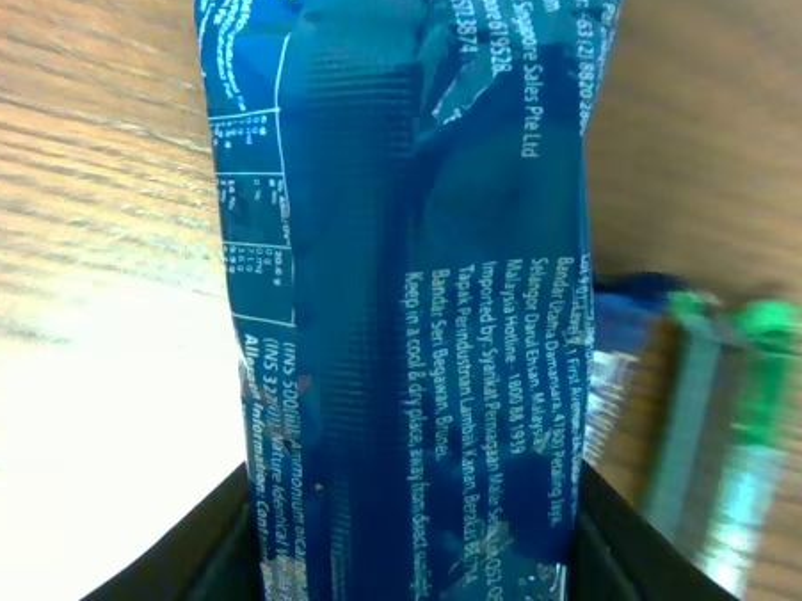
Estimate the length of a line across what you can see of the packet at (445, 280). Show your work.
Physical size ≈ 4.1 cm
Edge pixels: (228, 280), (589, 280)
Size in the image = 589 - 228 = 361 px
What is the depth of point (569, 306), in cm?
6.5
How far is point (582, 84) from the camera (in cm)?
6.1
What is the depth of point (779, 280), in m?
0.167
